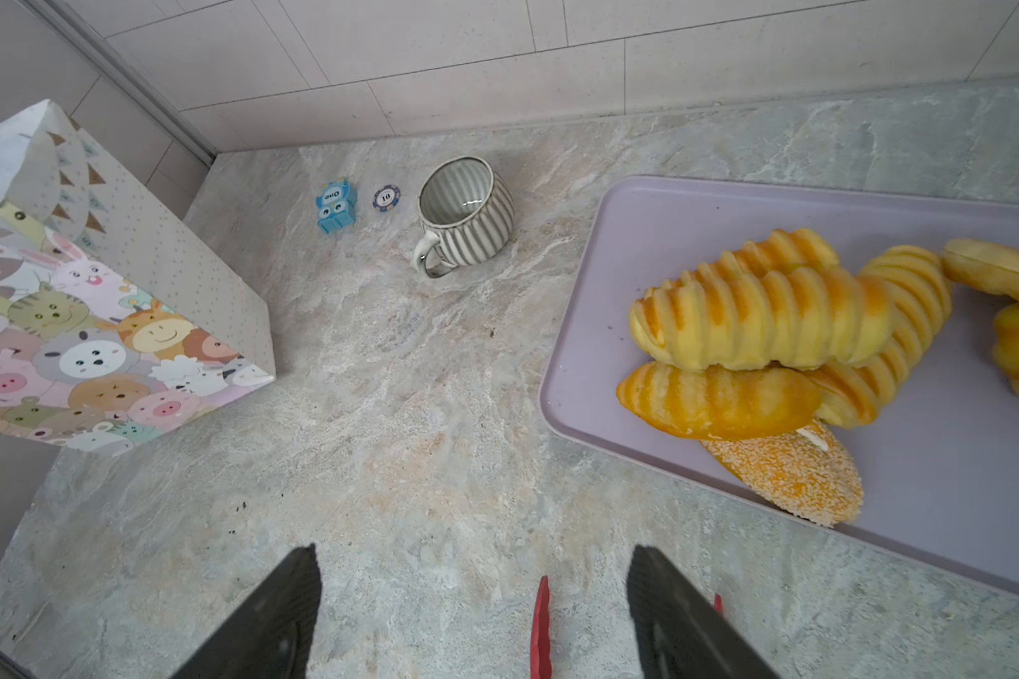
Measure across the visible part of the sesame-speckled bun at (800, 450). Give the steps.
True size ≈ 6.0 cm
Edges: (764, 498), (822, 424)
Apparent size = √((822 − 764)² + (498 − 424)²) = 94 px
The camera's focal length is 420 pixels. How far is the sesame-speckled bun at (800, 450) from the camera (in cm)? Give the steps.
Depth = focal length × true size / apparent size = 420 × 6.0 / 94 = 26.8 cm
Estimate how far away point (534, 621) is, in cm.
32.3
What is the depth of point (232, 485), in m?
0.477
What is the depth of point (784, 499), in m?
0.283
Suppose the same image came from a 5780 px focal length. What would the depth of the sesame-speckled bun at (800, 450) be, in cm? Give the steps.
Depth = focal length × true size / apparent size = 5780 × 6.0 / 94 = 368.9 cm
